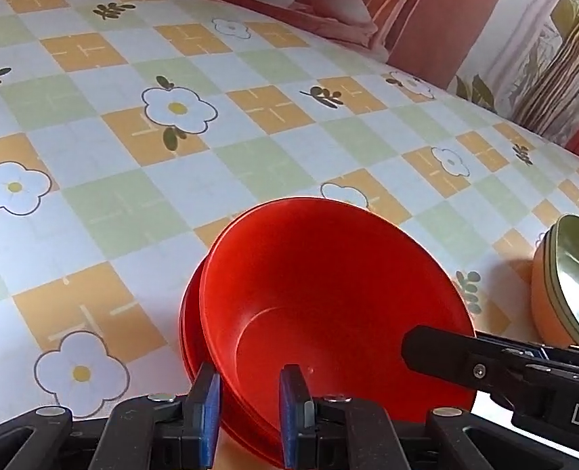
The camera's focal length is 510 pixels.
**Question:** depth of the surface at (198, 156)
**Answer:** 33.6 cm

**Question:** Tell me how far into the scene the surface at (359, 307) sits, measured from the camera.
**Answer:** 22.2 cm

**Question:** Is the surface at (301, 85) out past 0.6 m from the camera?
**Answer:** No

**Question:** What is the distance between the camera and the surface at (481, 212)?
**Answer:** 43.7 cm

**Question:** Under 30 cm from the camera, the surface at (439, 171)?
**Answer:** No

